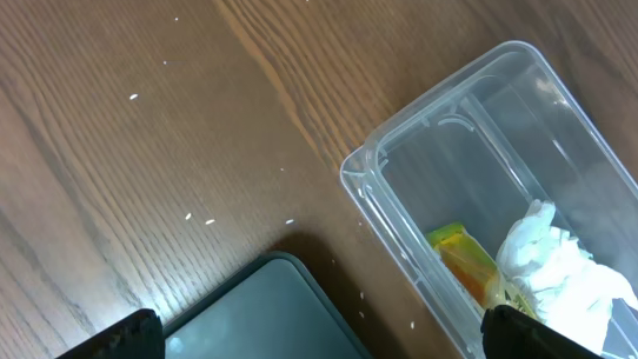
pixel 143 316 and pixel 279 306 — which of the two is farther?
pixel 279 306

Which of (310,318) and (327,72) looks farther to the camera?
(327,72)

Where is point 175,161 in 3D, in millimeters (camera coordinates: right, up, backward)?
(-121, 15, -325)

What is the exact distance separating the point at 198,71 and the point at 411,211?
22.1 cm

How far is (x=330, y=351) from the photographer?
0.310 metres

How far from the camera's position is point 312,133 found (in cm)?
33.5

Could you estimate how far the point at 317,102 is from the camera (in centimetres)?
33.8

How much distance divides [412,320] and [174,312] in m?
0.199

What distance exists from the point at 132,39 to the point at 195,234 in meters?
0.179

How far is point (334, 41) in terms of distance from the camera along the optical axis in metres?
0.346

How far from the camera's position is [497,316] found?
0.281ft

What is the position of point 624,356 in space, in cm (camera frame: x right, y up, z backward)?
(26.4, -15.2, -32.0)

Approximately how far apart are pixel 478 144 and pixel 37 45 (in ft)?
1.288

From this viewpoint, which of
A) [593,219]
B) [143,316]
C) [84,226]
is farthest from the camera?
[84,226]

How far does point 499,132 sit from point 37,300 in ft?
1.360

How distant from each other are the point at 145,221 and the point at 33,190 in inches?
3.79

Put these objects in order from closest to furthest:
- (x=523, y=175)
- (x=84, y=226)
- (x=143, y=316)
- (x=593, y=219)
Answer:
(x=143, y=316) < (x=593, y=219) < (x=84, y=226) < (x=523, y=175)

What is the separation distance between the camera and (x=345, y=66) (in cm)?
34.4

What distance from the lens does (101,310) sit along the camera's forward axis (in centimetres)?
30.8

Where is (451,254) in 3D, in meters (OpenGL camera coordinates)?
(0.108, -0.061, -0.309)

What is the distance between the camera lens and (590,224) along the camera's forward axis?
0.964ft

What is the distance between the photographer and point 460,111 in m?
0.338

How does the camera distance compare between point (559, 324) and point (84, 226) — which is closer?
point (559, 324)
